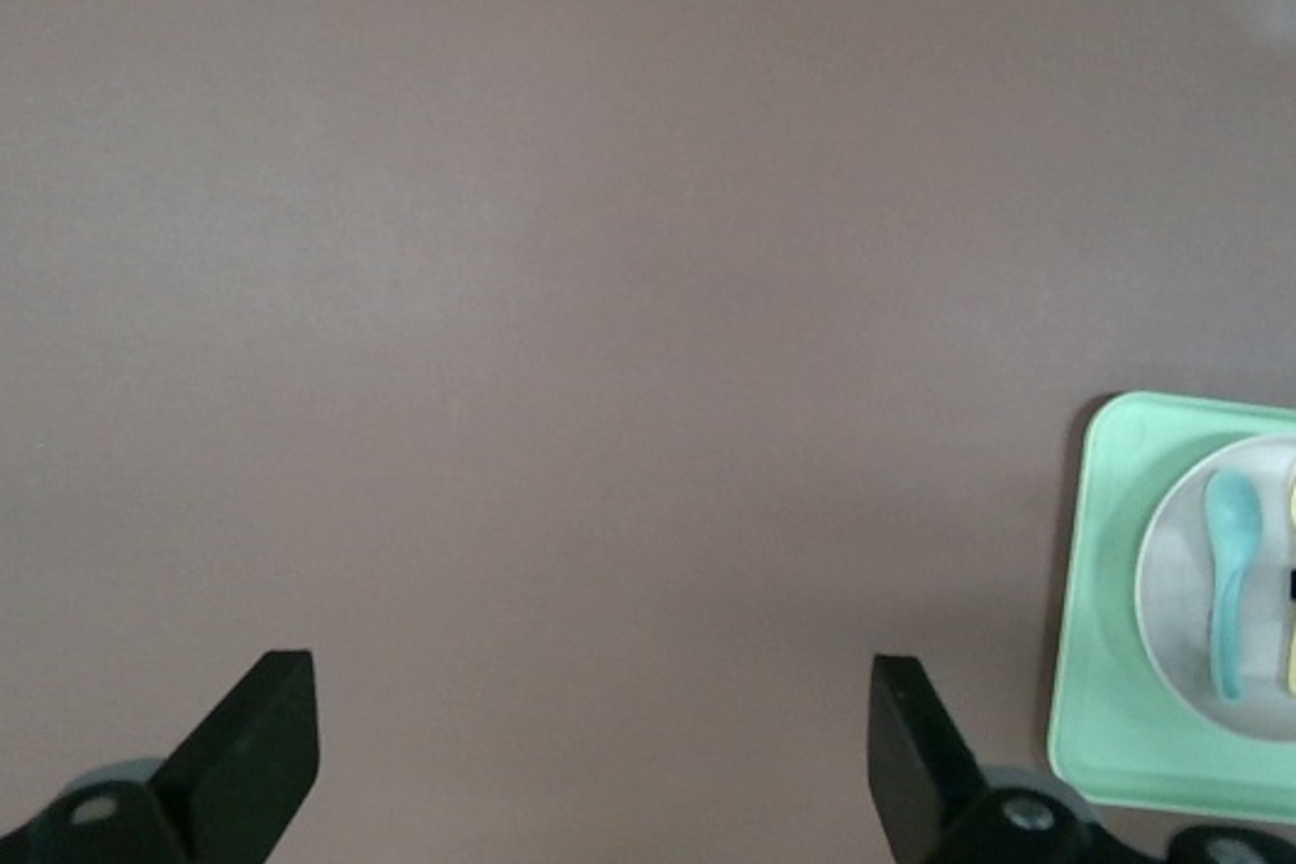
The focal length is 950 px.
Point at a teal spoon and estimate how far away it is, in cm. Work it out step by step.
Location: (1233, 508)
Edge pixels: (1232, 472), (1232, 701)
Apparent size = 701 - 472 = 229 px
True size ≈ 14.5 cm
Depth = focal length × true size / apparent size = 950 × 14.5 / 229 = 60.2 cm
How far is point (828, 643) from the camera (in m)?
0.606
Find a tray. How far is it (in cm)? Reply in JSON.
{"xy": [1128, 745], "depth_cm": 60.9}
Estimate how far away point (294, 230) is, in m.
0.594
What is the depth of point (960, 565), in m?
0.611
